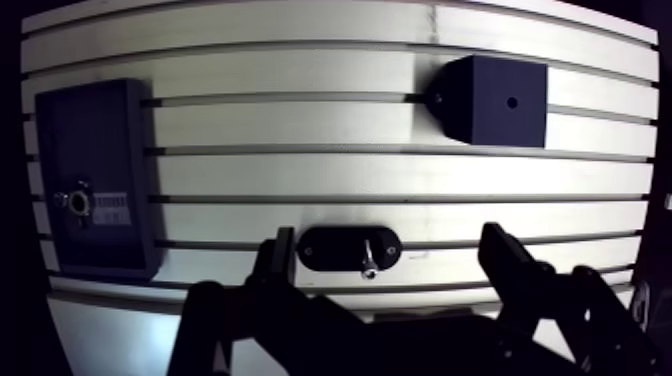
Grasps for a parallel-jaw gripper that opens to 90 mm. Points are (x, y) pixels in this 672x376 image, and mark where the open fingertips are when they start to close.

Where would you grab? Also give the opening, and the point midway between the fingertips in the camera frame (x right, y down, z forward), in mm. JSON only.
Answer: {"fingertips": [[486, 150], [488, 51]], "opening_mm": 90, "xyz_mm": [148, -81, 313]}

